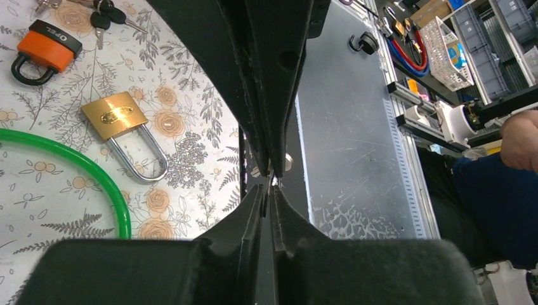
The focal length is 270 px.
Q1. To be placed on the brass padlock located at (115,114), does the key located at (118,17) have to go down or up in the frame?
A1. down

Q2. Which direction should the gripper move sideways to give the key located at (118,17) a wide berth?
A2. right

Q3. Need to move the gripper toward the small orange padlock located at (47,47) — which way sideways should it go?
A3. left

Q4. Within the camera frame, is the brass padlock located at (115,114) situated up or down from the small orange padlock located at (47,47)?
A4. down

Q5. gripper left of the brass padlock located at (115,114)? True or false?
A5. false

